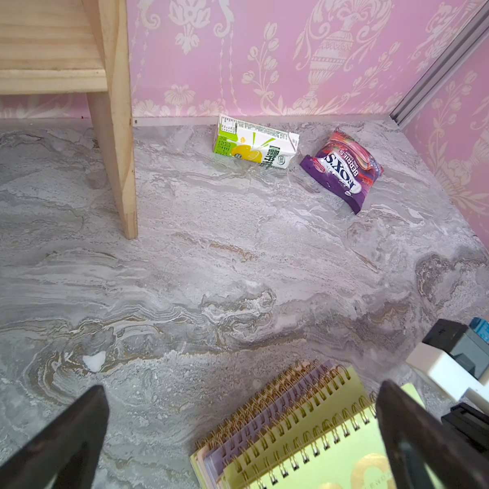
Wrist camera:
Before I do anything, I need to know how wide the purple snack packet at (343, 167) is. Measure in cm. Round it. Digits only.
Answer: 11
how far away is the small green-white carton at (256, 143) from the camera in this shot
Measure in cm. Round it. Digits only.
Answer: 44
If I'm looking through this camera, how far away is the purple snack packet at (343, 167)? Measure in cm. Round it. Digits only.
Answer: 49
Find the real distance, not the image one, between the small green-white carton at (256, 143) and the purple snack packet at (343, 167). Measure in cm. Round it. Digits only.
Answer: 17
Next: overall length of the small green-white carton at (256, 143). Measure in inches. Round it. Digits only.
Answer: 5
